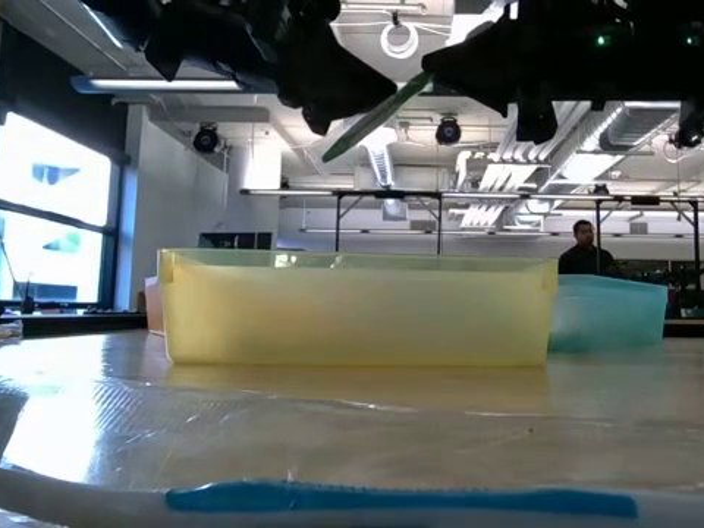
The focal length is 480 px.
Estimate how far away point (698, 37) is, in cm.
33.0
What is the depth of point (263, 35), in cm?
32.3
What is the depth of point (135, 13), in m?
0.40
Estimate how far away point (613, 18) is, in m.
0.35
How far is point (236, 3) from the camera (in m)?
0.43
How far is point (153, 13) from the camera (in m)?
0.42
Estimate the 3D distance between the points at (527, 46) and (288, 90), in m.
0.22
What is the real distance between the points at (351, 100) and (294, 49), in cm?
7.2
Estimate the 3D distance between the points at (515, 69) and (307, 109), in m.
0.20
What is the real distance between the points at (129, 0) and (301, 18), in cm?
15.0
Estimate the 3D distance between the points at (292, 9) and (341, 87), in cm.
7.7
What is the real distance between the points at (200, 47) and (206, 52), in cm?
0.6
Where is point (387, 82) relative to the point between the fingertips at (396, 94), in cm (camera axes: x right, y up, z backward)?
-0.7, 0.4, 1.6
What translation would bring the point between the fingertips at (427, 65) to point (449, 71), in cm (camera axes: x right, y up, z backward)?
1.7, -1.2, 1.9
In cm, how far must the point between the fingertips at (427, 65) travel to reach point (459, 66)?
3.5
